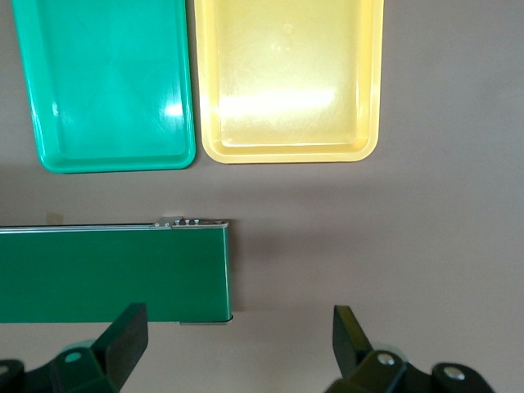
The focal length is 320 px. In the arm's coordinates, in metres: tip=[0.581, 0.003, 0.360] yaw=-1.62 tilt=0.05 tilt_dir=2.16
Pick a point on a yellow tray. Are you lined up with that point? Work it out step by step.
Yellow tray: pixel (290, 67)
Spot straight below the gripper: (264, 201)
Gap right in the picture ≈ 0.042 m
Gap up in the picture ≈ 0.208 m
Picture right, in the arm's axes = (cos(yaw), sin(yaw)) = (cos(-1.62), sin(-1.62)) = (-0.049, -0.999)
Picture up, in the arm's axes = (-sin(yaw), cos(yaw)) = (0.999, -0.049)
Move = gap right * picture right + gap up * picture up = 0.042 * (-0.049, -0.999) + 0.208 * (0.999, -0.049) = (0.206, -0.052) m
Goal = tip + move = (0.581, 0.003) + (0.206, -0.052) = (0.787, -0.049) m
Length of the move = sqrt(0.206^2 + (-0.052)^2) = 0.212 m
Lined up (within 0.02 m)? 0.212 >= 0.02, so no
